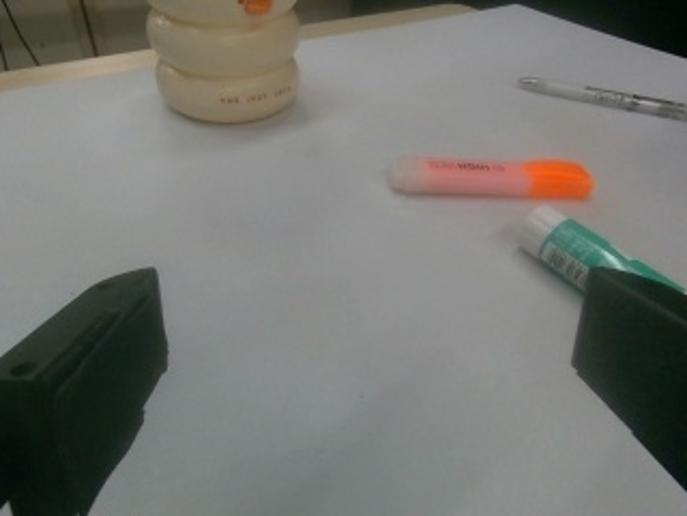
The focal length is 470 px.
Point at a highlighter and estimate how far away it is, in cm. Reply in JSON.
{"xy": [419, 177], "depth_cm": 26.9}
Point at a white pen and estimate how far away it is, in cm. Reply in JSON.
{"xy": [625, 102], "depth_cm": 37.7}
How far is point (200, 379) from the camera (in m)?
0.177
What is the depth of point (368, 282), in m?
0.220
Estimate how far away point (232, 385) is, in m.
0.176
